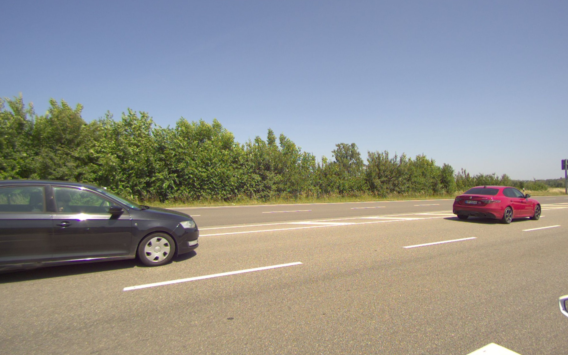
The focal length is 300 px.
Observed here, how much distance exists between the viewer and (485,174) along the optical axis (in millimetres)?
43364

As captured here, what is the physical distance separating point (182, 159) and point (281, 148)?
31.8 ft

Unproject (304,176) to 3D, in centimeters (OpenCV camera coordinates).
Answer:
(196, -8, 2822)

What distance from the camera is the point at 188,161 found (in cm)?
1960

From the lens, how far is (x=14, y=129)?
16.4 meters

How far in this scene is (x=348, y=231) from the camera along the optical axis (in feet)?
29.6

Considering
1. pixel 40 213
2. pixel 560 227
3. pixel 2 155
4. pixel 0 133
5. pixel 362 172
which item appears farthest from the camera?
pixel 362 172

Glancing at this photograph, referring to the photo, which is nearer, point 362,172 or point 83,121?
point 83,121

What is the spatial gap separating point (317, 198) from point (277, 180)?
3.53m

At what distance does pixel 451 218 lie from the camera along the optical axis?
40.5 feet

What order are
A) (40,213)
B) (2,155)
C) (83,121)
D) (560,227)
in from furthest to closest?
1. (83,121)
2. (2,155)
3. (560,227)
4. (40,213)

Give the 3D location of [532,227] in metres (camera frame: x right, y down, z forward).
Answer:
(8.59, 1.65, 10.31)

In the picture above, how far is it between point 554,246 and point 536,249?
83 cm

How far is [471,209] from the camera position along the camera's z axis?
37.5 ft

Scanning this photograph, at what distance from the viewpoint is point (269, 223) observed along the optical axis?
10.2m

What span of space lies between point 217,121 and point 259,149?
386 centimetres

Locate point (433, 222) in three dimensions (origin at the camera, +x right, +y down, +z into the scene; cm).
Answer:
(546, 160, 1089)

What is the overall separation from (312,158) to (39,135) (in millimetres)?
19974

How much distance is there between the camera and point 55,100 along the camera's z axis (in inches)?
794

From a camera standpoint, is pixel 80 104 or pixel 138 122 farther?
pixel 80 104

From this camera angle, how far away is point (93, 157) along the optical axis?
60.0ft

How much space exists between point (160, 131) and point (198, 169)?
3.51 m

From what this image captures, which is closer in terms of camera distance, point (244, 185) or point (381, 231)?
point (381, 231)
